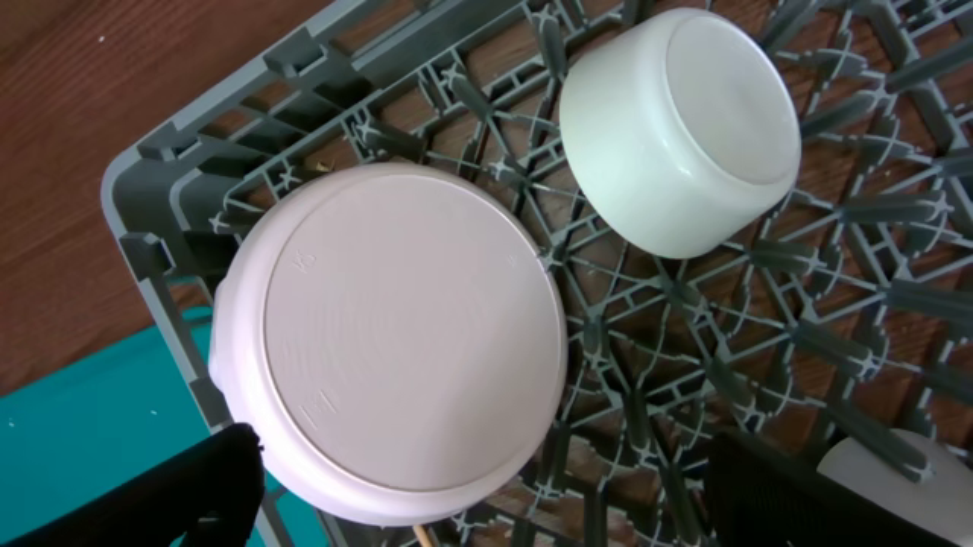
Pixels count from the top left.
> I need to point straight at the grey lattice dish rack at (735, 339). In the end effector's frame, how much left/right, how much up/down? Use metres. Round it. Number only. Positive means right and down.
0.15, 0.09
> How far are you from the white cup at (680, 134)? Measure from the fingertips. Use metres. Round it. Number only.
0.16
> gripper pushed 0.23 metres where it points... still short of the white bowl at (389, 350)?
Nope.
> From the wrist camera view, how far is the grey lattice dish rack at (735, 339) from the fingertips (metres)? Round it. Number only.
0.26
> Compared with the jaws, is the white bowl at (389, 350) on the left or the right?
left
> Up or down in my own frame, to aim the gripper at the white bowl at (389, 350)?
down
